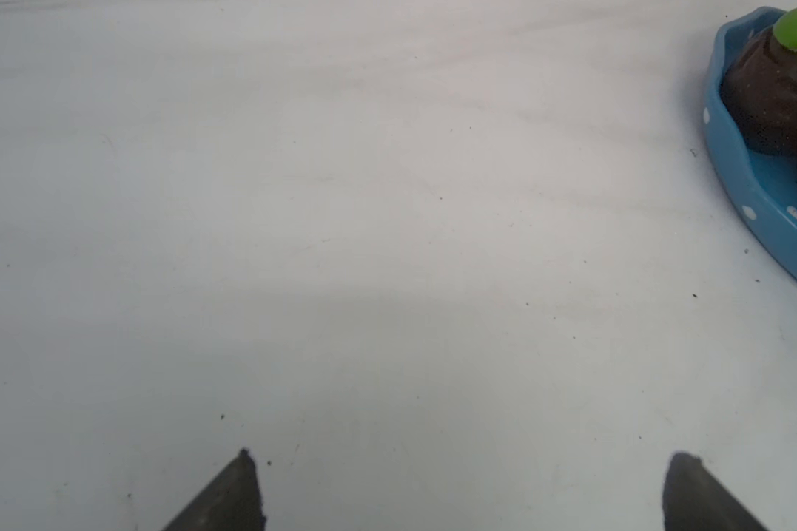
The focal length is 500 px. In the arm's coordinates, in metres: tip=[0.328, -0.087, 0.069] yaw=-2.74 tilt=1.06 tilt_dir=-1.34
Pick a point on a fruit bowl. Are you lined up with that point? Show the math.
Fruit bowl: pixel (795, 222)
Where the gripper would land if lowered straight down: (405, 504)
Gap right in the picture ≈ 0.157 m
Gap up in the picture ≈ 0.098 m
Picture right, in the arm's axes = (cos(yaw), sin(yaw)) = (cos(-2.74), sin(-2.74)) = (-0.920, -0.391)
Picture up, in the arm's axes = (-sin(yaw), cos(yaw)) = (0.391, -0.920)
Move = gap right × picture right + gap up × picture up = 0.157 × (-0.920, -0.391) + 0.098 × (0.391, -0.920) = (-0.106, -0.152) m
New position = tip + move = (0.328, -0.087) + (-0.106, -0.152) = (0.222, -0.239) m
Distance to move = √((-0.106)² + (-0.152)²) = 0.185 m
Lined up (within 0.02 m)? 0.185 ≥ 0.02, so no
